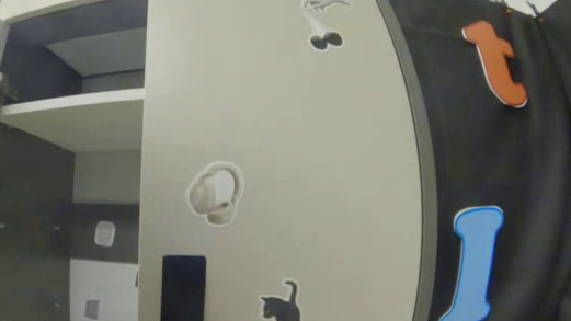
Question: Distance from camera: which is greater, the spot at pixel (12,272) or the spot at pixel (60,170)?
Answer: The spot at pixel (60,170)

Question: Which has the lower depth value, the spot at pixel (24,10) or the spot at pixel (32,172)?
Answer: The spot at pixel (24,10)

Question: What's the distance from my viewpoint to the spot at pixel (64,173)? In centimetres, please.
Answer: 51.9 centimeters

